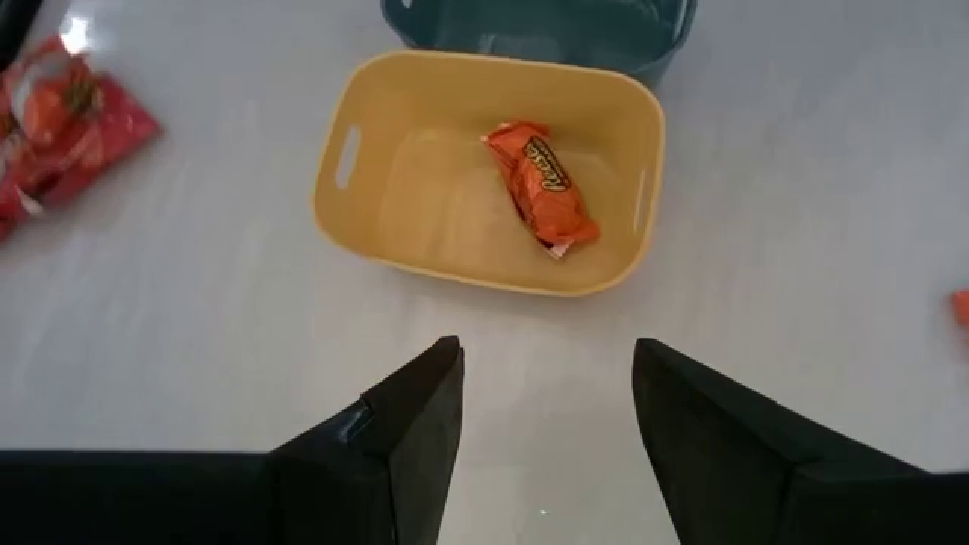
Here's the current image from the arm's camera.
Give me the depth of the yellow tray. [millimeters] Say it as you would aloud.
Two hundred seventy-six millimetres

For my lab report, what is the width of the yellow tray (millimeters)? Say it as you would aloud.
One hundred fifty-six millimetres

